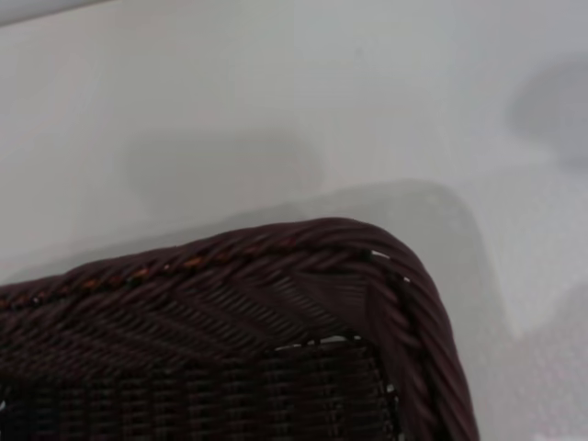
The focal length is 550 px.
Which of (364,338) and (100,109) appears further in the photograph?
(100,109)

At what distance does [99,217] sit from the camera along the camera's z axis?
1.178ft

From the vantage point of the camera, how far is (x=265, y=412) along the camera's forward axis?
27.6 centimetres

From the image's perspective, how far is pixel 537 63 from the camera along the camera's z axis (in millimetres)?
293

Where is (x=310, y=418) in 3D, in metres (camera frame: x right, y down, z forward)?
(0.005, 0.095, 0.270)

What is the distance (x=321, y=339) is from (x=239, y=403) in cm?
5.2

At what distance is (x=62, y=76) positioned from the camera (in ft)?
1.306

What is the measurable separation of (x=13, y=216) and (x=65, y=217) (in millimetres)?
42

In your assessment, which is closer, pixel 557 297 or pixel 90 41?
pixel 557 297

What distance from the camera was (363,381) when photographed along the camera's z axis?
0.268m

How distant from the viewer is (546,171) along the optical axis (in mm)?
279

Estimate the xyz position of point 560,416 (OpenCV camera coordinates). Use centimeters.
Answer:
(11.7, 8.7, 25.2)

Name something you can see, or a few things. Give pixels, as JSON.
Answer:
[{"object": "basket", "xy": [276, 266]}]

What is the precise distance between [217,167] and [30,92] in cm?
16.4

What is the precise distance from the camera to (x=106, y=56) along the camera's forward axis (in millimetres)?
391

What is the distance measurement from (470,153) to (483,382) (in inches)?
4.54

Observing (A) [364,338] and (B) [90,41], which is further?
(B) [90,41]

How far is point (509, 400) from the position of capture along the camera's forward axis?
0.261 metres
